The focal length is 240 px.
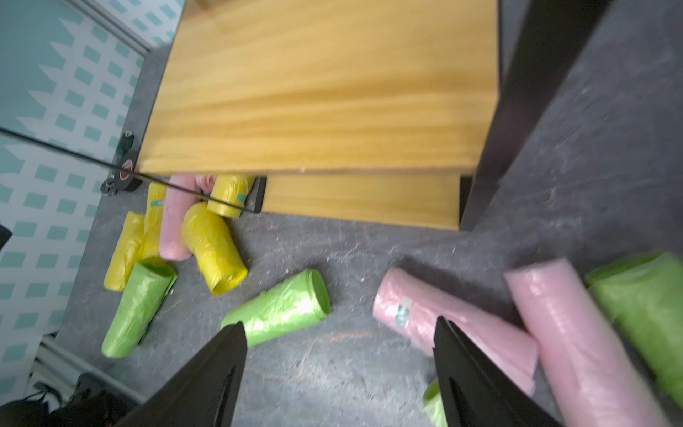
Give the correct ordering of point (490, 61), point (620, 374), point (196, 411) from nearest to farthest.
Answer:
point (196, 411)
point (490, 61)
point (620, 374)

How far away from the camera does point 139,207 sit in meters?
0.52

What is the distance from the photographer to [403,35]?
0.14 metres

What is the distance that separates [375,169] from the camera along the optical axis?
0.13m

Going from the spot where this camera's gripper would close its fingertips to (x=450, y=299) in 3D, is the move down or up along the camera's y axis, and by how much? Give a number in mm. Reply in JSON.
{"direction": "down", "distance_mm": 30}

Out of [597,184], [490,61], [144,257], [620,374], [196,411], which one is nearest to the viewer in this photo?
[196,411]

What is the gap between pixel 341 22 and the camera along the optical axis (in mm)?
164

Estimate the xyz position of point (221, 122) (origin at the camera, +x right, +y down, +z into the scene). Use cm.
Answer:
(-9.2, -6.3, 19.2)

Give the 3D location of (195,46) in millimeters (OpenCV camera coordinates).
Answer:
(-137, -146, 234)

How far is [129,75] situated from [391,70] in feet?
2.87

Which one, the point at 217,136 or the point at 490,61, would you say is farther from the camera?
the point at 217,136

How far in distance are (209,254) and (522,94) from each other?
376 millimetres

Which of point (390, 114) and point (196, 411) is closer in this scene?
point (196, 411)

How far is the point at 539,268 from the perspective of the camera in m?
0.19

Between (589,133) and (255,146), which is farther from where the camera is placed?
(589,133)

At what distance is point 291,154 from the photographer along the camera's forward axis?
0.16m

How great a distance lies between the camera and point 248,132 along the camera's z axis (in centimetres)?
17.6

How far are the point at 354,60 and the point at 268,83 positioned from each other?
0.07 meters

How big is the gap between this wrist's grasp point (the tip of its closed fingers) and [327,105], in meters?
0.12

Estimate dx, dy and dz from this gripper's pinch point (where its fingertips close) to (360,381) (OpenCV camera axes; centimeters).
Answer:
(2.7, 13.5, 17.5)

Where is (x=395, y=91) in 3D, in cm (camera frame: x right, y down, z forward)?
(3.4, -6.1, 13.7)

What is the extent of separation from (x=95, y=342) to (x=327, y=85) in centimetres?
65.5

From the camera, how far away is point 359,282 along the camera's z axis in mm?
296

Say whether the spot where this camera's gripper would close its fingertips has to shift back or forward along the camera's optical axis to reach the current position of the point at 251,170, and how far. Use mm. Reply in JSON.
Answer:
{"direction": "forward", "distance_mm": 73}

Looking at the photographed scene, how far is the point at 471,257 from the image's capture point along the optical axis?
0.834 feet

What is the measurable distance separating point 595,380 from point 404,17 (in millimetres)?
261

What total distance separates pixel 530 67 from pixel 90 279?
777 mm
